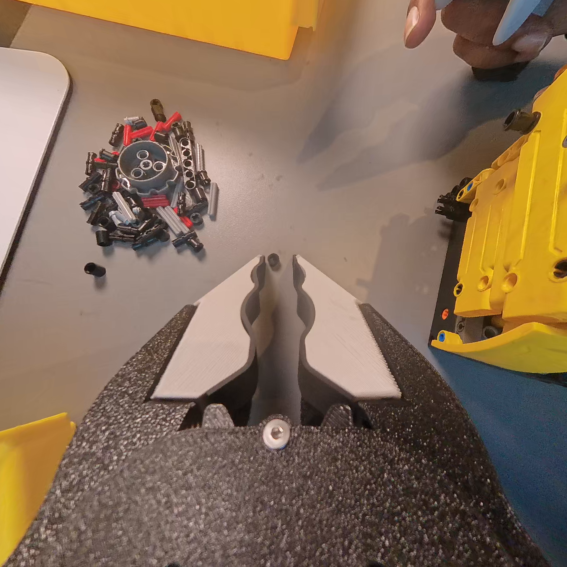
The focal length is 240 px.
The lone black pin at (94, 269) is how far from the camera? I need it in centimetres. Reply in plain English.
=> The lone black pin at (94, 269) appears at a camera distance of 14.4 centimetres.
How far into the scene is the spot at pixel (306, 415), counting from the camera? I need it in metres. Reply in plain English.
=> The spot at pixel (306, 415) sits 0.137 metres from the camera.
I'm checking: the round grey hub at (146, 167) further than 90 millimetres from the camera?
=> Yes
